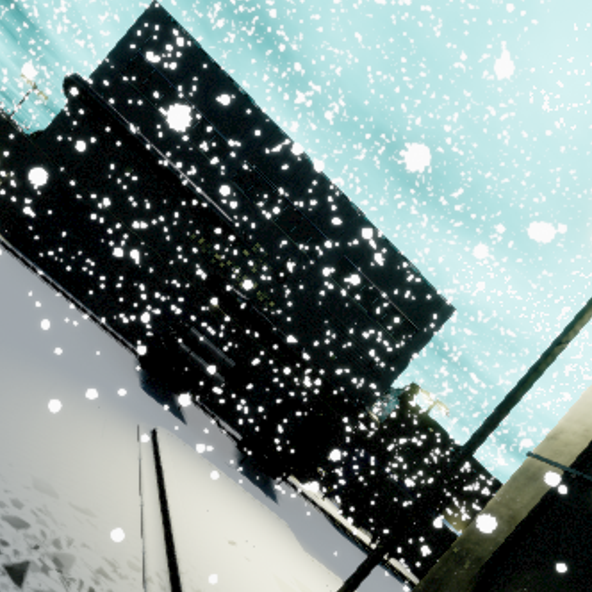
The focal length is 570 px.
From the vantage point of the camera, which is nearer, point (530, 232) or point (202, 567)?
point (530, 232)

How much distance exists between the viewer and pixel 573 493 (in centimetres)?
953

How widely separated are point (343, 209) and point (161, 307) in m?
12.4

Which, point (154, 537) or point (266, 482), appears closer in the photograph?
point (154, 537)

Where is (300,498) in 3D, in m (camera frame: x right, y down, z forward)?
(0.18, 11.05, 29.79)

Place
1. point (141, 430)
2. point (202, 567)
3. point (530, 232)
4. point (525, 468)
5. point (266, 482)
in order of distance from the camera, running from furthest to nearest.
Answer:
point (266, 482) > point (141, 430) > point (525, 468) > point (202, 567) > point (530, 232)

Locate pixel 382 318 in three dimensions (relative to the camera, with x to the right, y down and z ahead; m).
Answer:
(5.29, 1.66, 37.19)

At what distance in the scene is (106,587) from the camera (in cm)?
567

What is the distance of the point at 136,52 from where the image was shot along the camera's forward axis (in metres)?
32.8

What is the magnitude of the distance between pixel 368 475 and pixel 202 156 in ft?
66.8

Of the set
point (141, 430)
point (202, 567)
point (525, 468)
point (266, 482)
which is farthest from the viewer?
point (266, 482)

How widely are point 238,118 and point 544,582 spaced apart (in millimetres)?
30418

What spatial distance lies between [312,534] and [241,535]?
36.8ft

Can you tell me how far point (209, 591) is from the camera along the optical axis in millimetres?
7108

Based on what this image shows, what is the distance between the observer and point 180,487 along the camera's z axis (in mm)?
11014

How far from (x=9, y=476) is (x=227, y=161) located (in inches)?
1155

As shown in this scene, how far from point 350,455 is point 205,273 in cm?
2262

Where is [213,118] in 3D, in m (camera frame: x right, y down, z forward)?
(-4.90, -9.69, 34.05)

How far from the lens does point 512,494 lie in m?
10.1

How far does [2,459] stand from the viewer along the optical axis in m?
6.63

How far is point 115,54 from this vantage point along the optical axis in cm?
3237

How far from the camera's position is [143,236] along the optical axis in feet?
108
